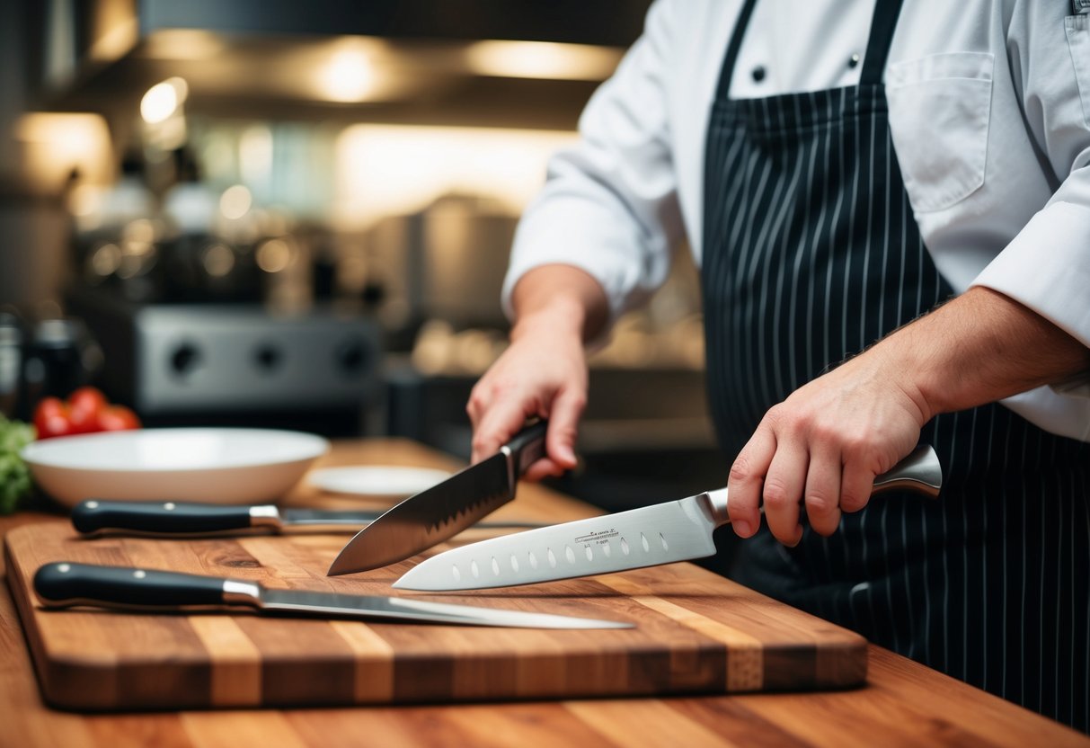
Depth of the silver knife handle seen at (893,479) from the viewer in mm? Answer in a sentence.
I'd say 1062 millimetres.

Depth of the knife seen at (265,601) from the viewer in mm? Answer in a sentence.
I'd say 997 millimetres.

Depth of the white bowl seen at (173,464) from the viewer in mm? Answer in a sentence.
I'd say 1452 millimetres.

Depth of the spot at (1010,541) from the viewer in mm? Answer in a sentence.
I'd say 1205 millimetres.

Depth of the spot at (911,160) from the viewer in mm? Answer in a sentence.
I'd say 1214 millimetres.

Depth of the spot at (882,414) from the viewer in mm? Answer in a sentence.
I'd say 1036 millimetres.

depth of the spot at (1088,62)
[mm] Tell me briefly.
1107 millimetres, roughly.

